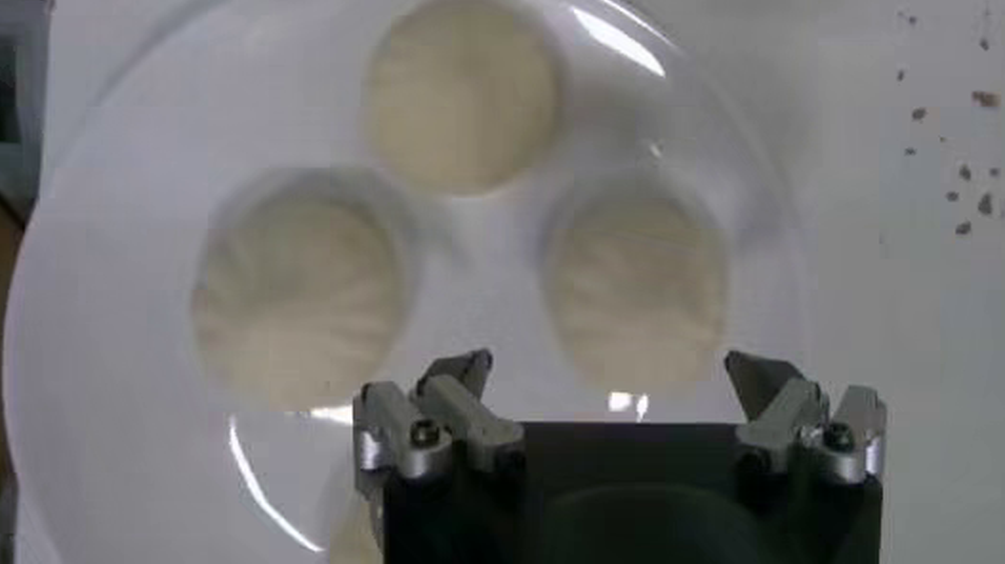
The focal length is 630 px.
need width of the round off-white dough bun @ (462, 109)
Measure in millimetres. ~87mm.
